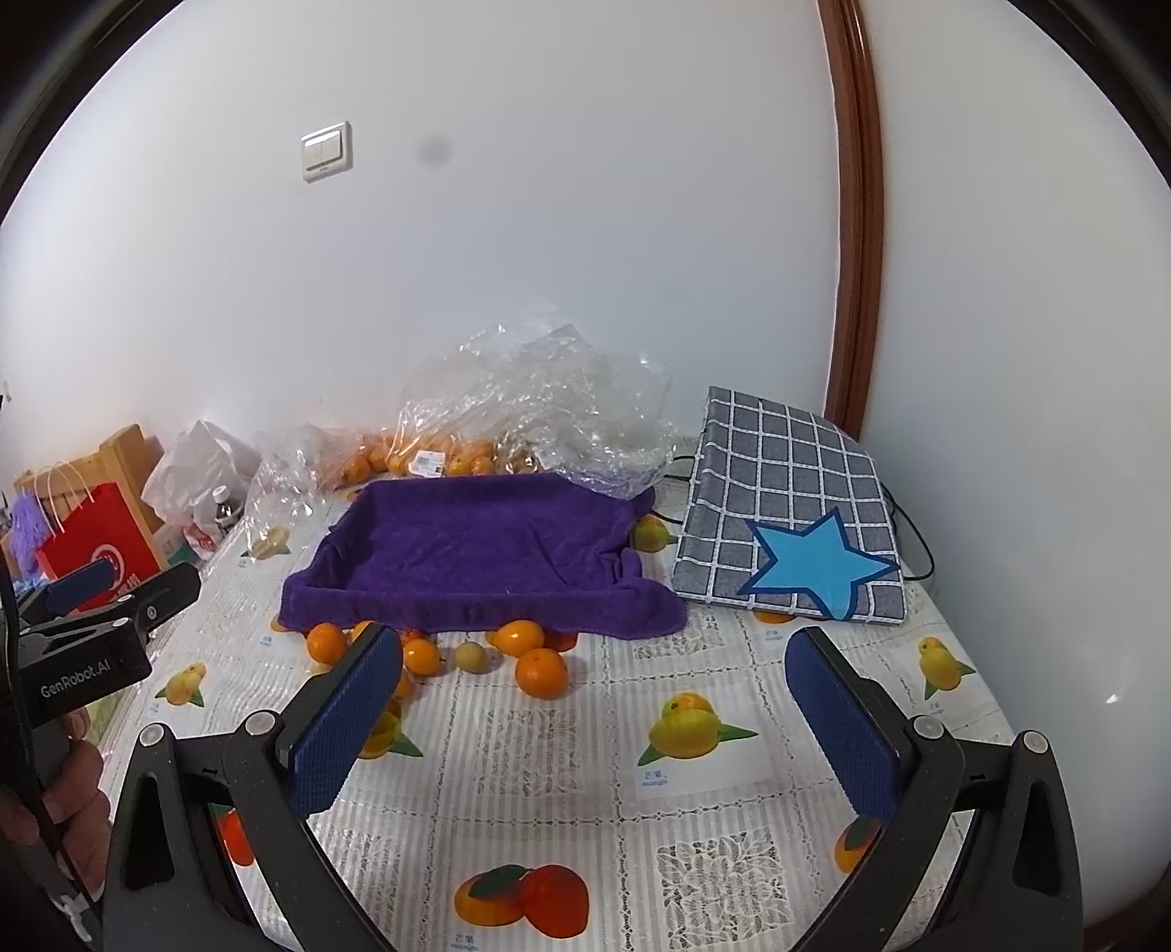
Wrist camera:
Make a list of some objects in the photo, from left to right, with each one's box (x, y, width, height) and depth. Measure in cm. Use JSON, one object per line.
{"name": "purple towel", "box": [279, 474, 407, 165], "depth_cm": 47.2}
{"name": "orange fruit", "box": [306, 622, 42, 44], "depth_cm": 33.6}
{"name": "orange fruit", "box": [343, 453, 29, 31], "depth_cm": 60.8}
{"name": "clear plastic bag", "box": [372, 324, 304, 175], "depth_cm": 62.4}
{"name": "orange fruit", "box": [403, 638, 39, 39], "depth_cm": 33.5}
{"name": "orange fruit", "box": [490, 620, 55, 38], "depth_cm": 35.2}
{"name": "orange fruit", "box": [514, 647, 55, 52], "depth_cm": 31.8}
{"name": "orange fruit", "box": [545, 632, 33, 21], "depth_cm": 37.7}

